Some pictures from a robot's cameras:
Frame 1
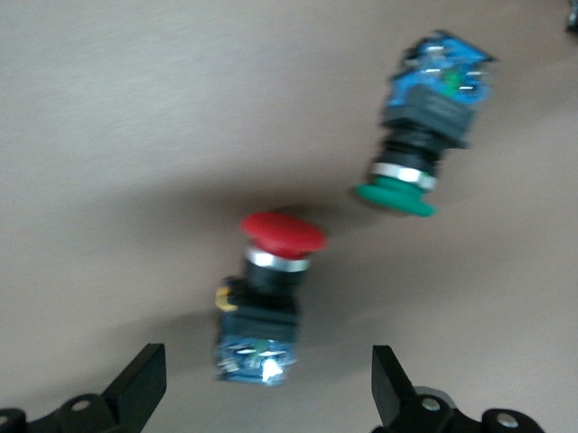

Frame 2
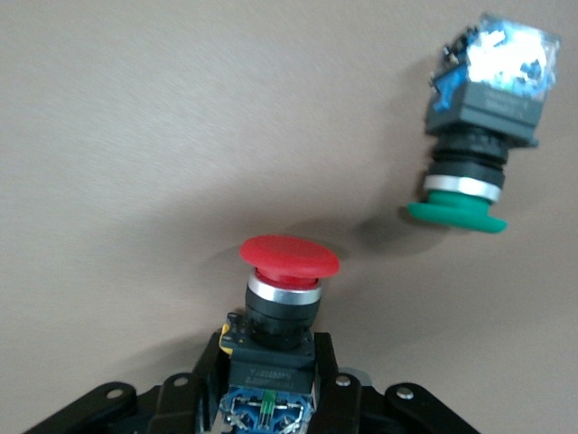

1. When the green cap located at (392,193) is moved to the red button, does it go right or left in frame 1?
left
